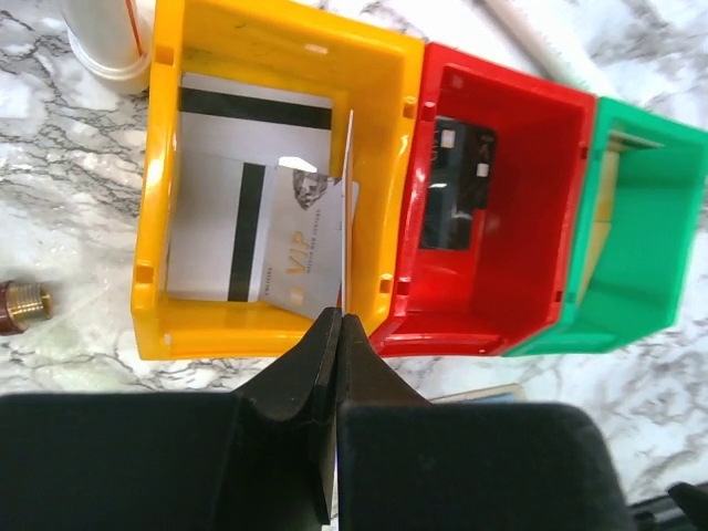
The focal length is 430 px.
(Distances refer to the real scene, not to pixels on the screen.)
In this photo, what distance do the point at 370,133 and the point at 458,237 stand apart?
0.107 meters

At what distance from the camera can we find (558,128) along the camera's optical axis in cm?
26.6

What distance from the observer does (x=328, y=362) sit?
99 millimetres

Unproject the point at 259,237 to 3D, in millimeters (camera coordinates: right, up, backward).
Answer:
(-59, 20, -262)

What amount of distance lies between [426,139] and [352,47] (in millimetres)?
56

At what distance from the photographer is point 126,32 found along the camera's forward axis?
154 mm

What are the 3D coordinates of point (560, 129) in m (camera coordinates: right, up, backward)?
(0.125, 0.087, -0.265)

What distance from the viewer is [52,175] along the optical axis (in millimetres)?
226

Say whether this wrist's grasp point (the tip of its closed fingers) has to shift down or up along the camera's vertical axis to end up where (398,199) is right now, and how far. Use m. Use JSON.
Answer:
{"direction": "up", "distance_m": 0.055}

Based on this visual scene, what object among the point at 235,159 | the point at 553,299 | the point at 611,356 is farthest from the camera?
the point at 611,356

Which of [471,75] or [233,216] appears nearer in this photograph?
[471,75]

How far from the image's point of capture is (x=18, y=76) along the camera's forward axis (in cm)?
21.4

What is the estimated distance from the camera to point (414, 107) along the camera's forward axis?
21.3 cm

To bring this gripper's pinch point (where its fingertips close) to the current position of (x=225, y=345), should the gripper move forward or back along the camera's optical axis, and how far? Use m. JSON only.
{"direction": "forward", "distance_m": 0.083}

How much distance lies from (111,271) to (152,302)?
8.1 centimetres

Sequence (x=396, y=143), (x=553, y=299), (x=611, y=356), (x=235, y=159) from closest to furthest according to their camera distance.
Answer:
1. (x=396, y=143)
2. (x=235, y=159)
3. (x=553, y=299)
4. (x=611, y=356)

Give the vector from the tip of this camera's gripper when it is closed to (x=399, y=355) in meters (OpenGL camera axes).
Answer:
(0.034, -0.037, -0.135)

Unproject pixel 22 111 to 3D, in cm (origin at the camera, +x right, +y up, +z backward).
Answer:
(-16.9, 8.1, -21.7)

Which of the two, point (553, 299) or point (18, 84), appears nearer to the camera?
point (18, 84)

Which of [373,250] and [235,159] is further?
[235,159]

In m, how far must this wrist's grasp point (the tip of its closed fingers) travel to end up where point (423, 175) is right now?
0.105

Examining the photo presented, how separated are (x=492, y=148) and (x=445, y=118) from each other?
0.044 metres

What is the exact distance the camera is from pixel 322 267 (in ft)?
0.829

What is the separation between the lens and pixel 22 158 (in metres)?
0.220

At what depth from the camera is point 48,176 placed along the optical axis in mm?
225

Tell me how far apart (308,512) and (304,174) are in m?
0.200

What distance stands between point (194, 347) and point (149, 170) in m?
0.097
